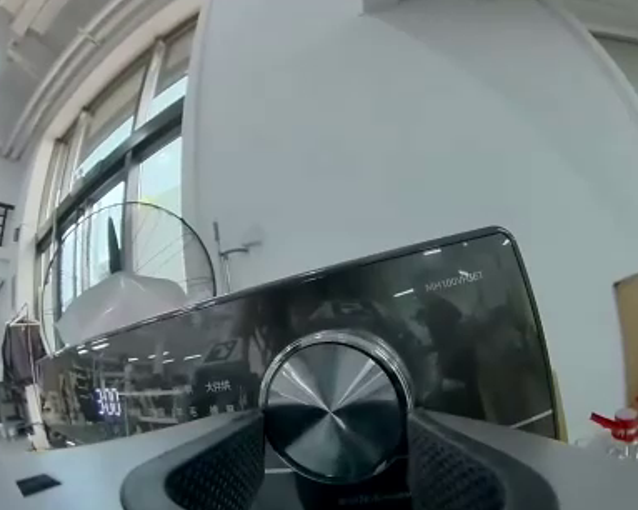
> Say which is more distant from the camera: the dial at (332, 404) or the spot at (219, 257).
spot at (219, 257)
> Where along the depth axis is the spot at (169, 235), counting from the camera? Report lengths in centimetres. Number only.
109.2
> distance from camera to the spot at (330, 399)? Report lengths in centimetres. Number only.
8.8
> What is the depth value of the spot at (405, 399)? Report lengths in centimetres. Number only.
8.5
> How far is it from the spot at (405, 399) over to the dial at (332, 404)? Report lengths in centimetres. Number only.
2.9
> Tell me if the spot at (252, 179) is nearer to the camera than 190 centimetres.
yes
